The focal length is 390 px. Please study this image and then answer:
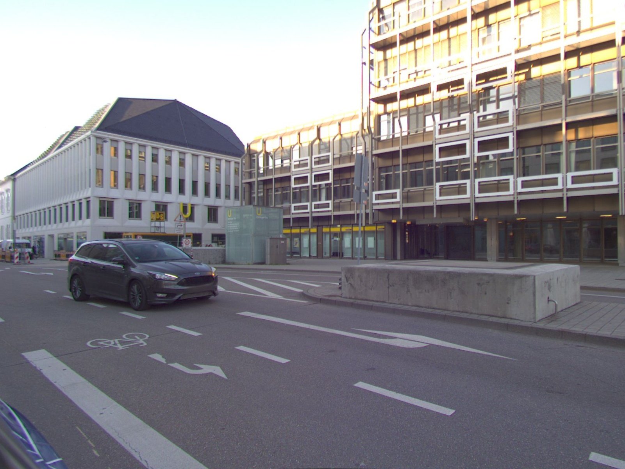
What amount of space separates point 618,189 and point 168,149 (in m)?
43.9

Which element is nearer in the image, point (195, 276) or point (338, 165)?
point (195, 276)

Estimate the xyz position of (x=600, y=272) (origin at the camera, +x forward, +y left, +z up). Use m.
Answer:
(19.51, -14.91, -1.92)

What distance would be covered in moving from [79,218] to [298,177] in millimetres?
26219

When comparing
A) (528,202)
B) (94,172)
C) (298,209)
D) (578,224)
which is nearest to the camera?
(528,202)

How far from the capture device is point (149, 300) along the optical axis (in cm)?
806

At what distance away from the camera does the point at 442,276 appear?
680 cm

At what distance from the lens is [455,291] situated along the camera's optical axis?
661cm

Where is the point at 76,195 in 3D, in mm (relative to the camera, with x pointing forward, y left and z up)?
(45168, 26507, 4312)

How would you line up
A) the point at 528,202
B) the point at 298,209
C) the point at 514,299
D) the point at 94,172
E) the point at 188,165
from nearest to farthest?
the point at 514,299, the point at 528,202, the point at 298,209, the point at 94,172, the point at 188,165

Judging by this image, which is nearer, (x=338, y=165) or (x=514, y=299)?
(x=514, y=299)

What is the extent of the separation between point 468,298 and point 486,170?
22285 millimetres

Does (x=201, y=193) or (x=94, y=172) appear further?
(x=201, y=193)

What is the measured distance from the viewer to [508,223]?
97.7ft

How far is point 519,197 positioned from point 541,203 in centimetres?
148

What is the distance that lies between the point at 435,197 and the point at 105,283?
21141 millimetres

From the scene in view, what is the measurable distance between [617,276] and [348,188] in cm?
2555

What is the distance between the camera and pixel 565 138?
20999 mm

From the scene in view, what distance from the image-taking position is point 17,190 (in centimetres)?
6805

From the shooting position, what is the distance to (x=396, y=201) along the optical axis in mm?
27354

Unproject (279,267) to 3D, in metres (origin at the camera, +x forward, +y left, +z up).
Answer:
(25.59, 2.16, -2.09)

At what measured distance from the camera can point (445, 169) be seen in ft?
96.9

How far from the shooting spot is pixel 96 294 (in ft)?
30.4
